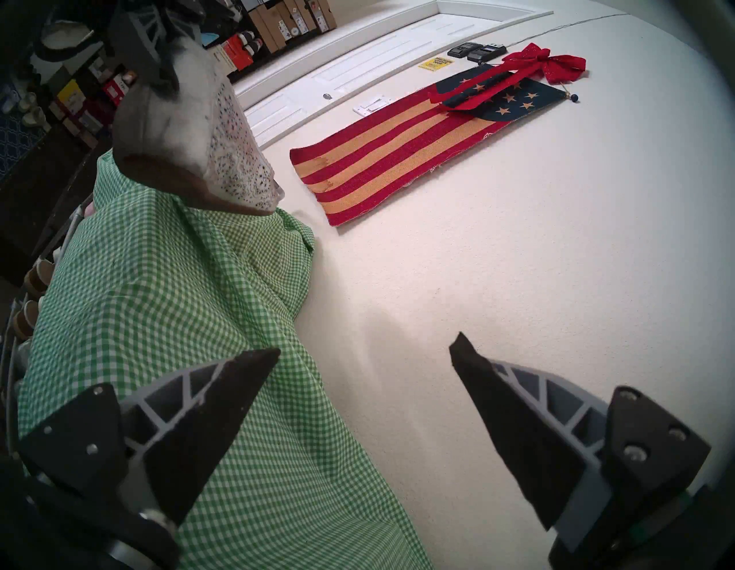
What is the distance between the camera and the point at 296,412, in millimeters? 263 mm
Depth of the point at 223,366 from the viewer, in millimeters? 84 mm
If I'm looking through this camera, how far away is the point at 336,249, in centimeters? 58.3 cm
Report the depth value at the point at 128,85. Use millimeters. 1311 mm
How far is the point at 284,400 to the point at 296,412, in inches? 0.7 in
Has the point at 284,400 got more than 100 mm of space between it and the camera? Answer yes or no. yes
